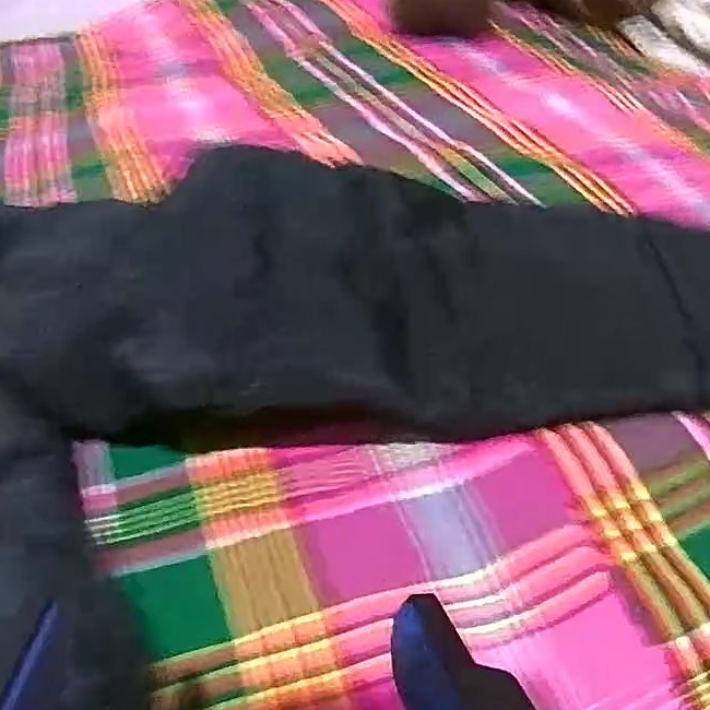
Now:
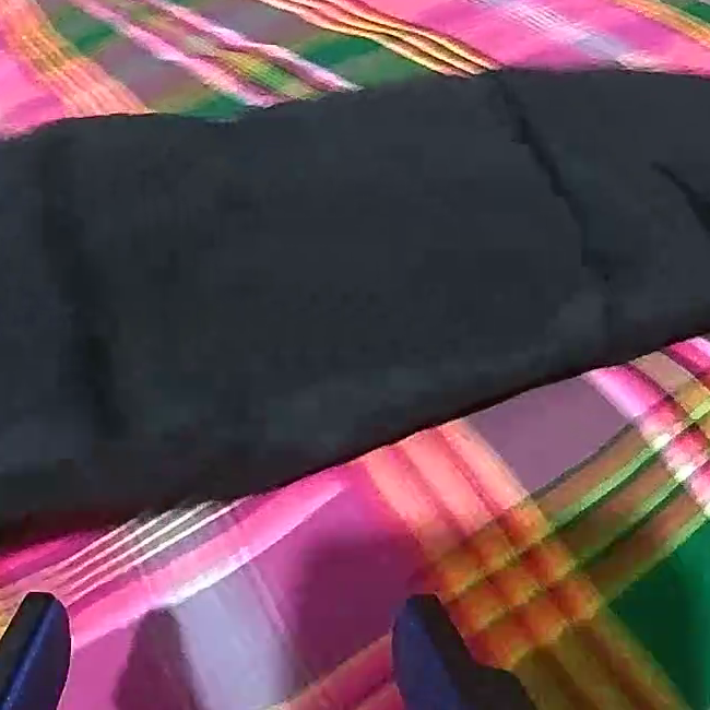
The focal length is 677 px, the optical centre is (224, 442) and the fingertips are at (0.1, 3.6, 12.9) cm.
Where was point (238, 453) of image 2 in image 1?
[473, 409]
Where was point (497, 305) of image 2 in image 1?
[630, 361]
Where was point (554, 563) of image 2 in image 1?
[649, 513]
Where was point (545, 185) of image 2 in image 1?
[669, 298]
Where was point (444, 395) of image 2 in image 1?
[594, 406]
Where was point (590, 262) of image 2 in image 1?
[690, 350]
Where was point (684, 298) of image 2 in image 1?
out of view
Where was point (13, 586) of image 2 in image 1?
[288, 468]
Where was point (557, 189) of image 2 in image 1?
[677, 303]
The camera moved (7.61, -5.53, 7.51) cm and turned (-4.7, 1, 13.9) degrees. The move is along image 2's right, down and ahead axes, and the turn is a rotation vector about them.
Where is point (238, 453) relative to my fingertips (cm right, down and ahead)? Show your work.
In image 1: (473, 409)
Lens distortion: too large to triangulate
Depth by eye ~ 16.2 cm
Right of the camera = (x - centre x) * depth / focal length = (238 - 224) * 16.2 / 677 = 0.3 cm
Down from the camera = (y - centre y) * depth / focal length = (453 - 442) * 16.2 / 677 = 0.3 cm
From the fingertips = (right, down, depth) - fingertips = (0.3, 0.3, 16.2) - (0.1, 3.6, 12.9) = (0.2, -3.3, 3.3) cm
Between the fingers? no
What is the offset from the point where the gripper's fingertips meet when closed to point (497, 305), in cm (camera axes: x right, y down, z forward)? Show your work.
In image 1: (630, 361)
Lens distortion: too large to triangulate
Depth by eye ~ 16.1 cm
Right of the camera ~ 7.0 cm
Down from the camera ~ -3.5 cm
From the fingertips = (right, down, depth) - fingertips = (7.0, -3.5, 16.1) - (0.1, 3.6, 12.9) = (6.9, -7.1, 3.2) cm
Between the fingers? no
